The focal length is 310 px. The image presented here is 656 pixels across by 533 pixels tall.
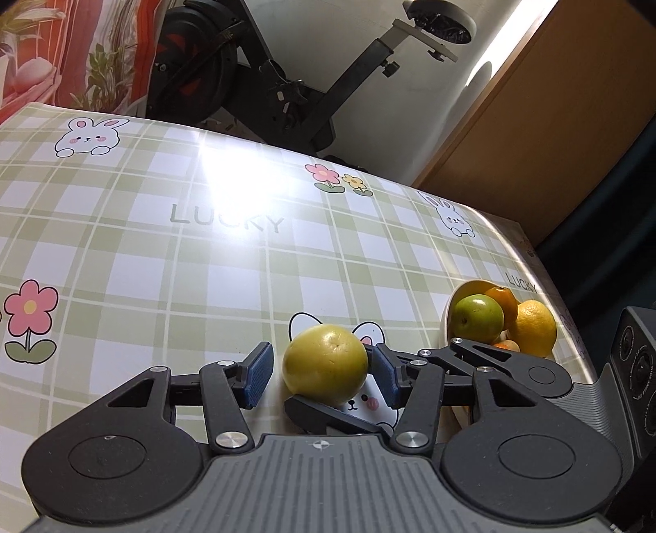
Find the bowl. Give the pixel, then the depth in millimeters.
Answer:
(451, 304), 232 millimeters

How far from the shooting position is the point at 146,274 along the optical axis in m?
0.167

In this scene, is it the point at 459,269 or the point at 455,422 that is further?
the point at 459,269

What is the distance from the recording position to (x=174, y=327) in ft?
0.517

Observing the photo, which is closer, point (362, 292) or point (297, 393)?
point (297, 393)

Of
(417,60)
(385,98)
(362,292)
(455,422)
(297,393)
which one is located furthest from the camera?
(385,98)

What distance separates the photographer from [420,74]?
89.2 cm

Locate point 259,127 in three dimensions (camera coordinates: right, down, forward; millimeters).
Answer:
(-202, -493, 910)

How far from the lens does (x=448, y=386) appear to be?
0.299 ft

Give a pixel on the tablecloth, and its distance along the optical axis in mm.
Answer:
(204,262), 192 mm

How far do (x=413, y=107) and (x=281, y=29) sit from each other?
0.588 meters

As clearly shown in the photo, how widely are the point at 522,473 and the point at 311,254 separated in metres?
0.209

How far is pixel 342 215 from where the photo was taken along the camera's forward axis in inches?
11.27

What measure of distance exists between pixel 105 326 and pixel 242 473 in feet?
0.447

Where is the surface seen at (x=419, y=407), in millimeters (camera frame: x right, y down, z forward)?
(26, 34, 73)

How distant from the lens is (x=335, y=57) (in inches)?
36.39

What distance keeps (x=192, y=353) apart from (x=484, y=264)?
1.150 feet

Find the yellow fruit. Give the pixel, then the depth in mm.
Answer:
(325,365), 140 mm

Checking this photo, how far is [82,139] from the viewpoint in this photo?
0.203 metres

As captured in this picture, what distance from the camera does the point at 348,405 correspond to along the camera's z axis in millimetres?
174
